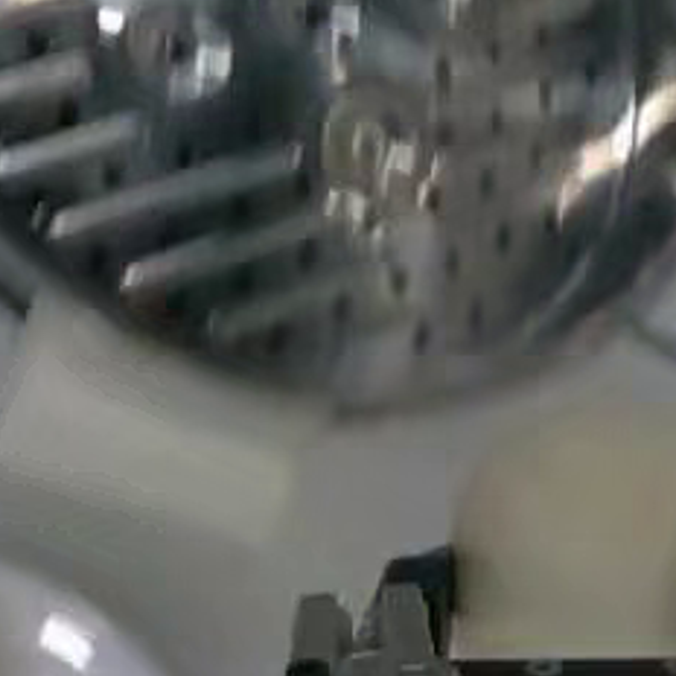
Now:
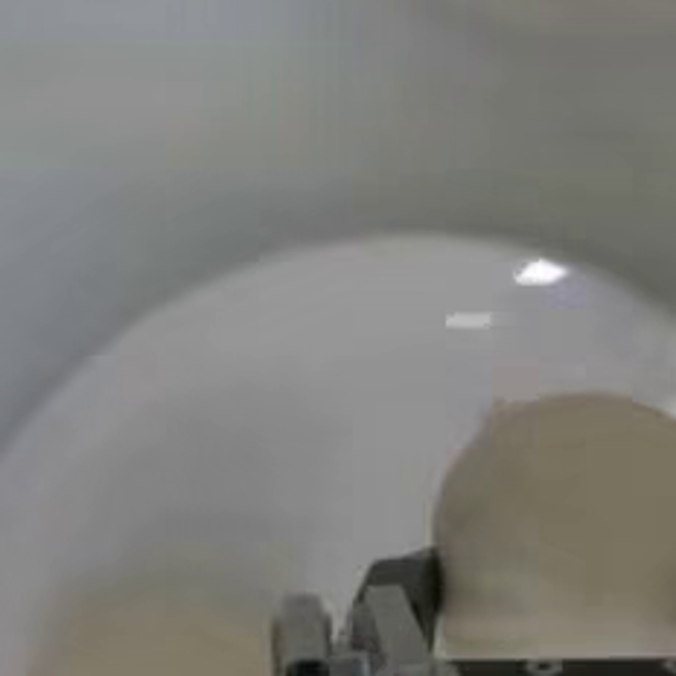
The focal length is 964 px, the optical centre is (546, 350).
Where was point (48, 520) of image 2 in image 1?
out of view
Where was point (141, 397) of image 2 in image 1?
out of view
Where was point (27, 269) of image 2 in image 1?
out of view
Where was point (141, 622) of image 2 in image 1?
out of view
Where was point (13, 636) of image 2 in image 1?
out of view
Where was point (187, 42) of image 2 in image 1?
out of view
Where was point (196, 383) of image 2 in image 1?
out of view
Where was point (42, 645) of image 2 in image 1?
out of view
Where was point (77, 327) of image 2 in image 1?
out of view
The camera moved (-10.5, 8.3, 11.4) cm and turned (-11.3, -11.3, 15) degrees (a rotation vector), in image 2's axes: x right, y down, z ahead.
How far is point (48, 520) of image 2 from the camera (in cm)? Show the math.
Match in image 1: out of view, so can't triangulate
Depth by eye: about 29.5 cm
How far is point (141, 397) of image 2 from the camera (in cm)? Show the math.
Match in image 1: out of view, so can't triangulate
Depth by eye: about 30.1 cm
